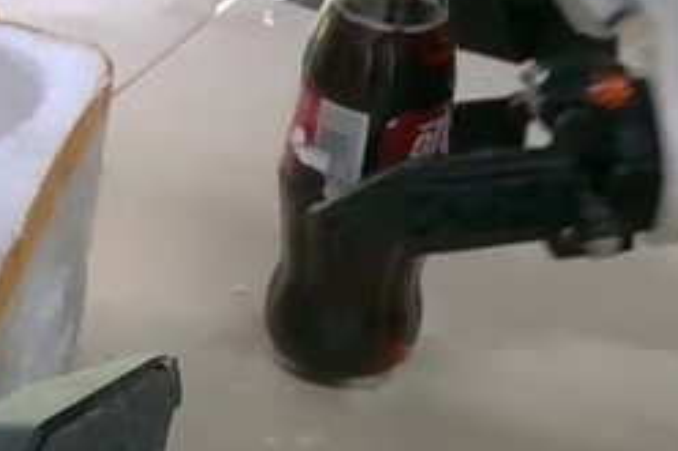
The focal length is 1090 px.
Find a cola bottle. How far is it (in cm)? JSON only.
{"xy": [378, 61], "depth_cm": 32.2}
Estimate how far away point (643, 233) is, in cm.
34.8
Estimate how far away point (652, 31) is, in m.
0.335
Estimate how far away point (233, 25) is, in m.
0.653
